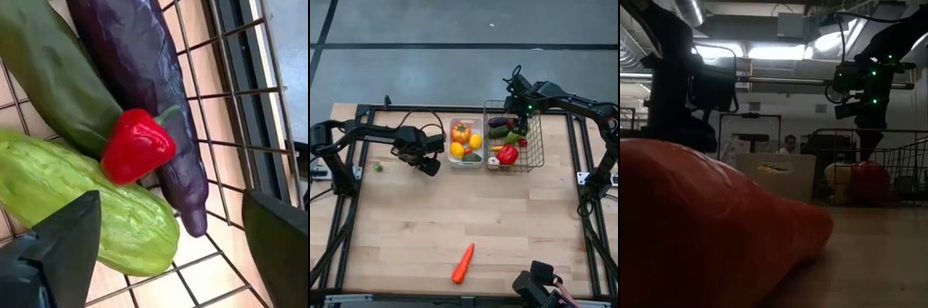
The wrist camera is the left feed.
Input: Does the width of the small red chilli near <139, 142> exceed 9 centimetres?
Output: No
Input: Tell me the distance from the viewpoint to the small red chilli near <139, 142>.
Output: 14.1 centimetres
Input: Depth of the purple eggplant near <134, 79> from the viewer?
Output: 15.6 centimetres
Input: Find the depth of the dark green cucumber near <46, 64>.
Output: 14.9 centimetres
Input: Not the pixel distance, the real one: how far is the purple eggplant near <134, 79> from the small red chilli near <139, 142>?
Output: 3.6 centimetres
